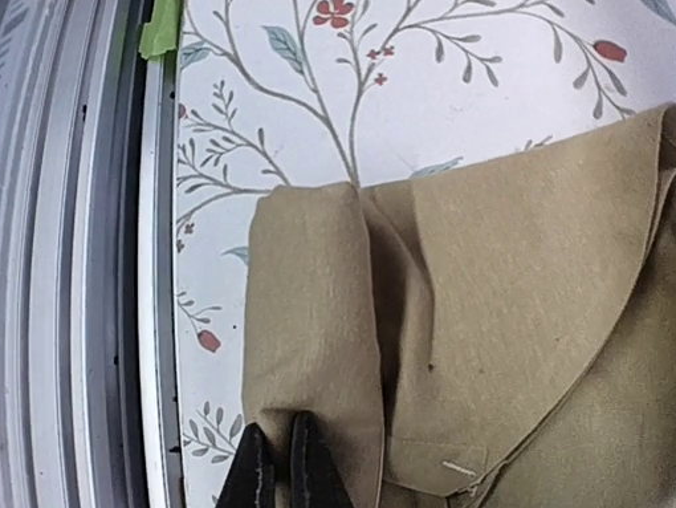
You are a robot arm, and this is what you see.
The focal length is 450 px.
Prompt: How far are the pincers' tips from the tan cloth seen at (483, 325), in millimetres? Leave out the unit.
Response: 53

